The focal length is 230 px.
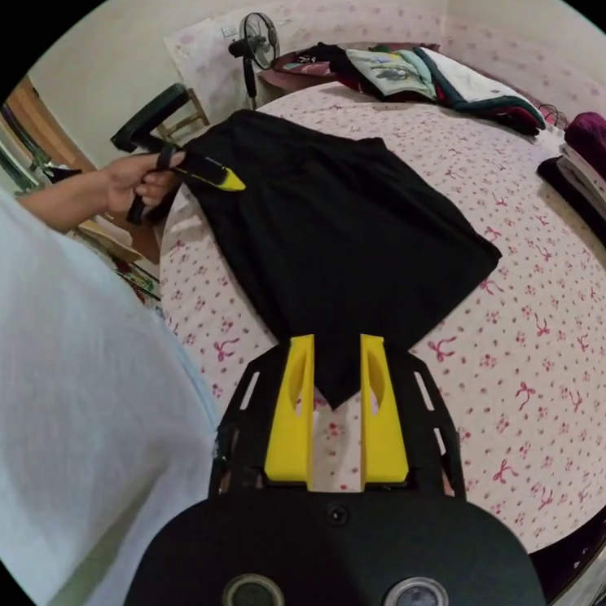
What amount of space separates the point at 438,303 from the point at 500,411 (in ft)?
0.450

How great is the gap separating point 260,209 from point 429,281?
242 mm

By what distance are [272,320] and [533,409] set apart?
0.316 metres

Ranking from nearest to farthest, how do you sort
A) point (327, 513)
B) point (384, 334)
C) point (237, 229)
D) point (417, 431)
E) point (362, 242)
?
point (327, 513) < point (417, 431) < point (384, 334) < point (362, 242) < point (237, 229)

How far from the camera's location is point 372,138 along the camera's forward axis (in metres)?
0.337

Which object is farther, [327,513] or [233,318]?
[233,318]

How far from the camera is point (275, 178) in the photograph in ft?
1.112

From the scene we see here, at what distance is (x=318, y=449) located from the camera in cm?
19.1

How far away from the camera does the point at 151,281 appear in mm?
867

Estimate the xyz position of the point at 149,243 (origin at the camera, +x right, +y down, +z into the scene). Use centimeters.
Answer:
(-110.5, -45.3, 145.0)

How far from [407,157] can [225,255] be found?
0.342 m

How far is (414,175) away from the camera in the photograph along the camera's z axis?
29.1 cm

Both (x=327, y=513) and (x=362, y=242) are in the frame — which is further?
(x=362, y=242)

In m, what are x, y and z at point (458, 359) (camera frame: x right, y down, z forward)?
(0.158, 0.054, 0.193)

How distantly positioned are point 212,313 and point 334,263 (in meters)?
0.158

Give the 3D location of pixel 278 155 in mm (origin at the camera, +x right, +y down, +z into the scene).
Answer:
(-50, -267, 373)

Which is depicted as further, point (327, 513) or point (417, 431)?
point (417, 431)

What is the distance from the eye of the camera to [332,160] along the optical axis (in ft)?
1.075

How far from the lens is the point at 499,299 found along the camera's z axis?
0.207m

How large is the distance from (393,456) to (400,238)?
25.3 cm

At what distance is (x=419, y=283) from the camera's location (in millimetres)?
228

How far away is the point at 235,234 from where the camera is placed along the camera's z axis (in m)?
0.305

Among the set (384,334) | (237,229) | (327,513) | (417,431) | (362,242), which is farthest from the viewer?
(237,229)
